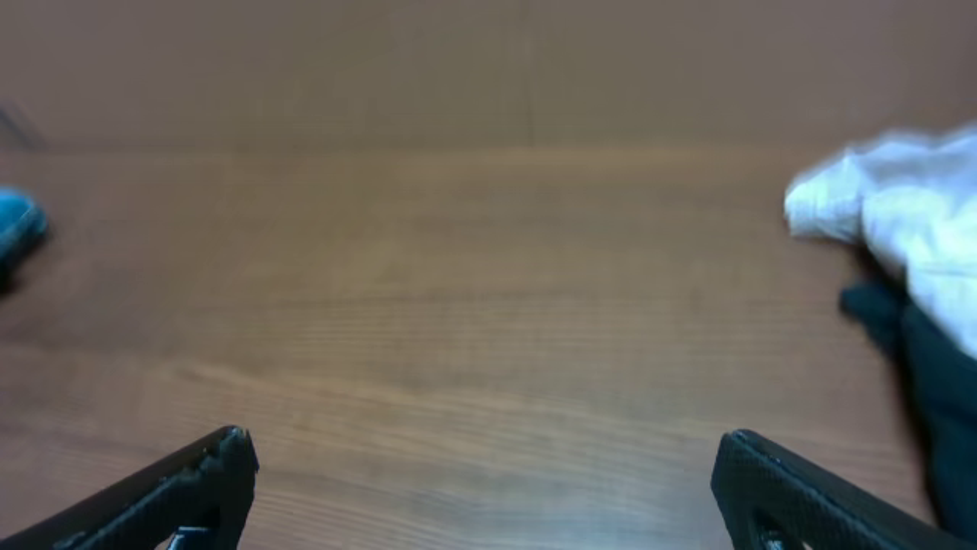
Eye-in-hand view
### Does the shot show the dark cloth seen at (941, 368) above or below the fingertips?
above

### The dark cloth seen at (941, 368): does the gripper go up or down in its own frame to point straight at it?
down

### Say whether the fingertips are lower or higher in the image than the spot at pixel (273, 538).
higher

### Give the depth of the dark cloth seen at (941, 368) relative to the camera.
about 10.7 in

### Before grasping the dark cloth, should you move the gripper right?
yes

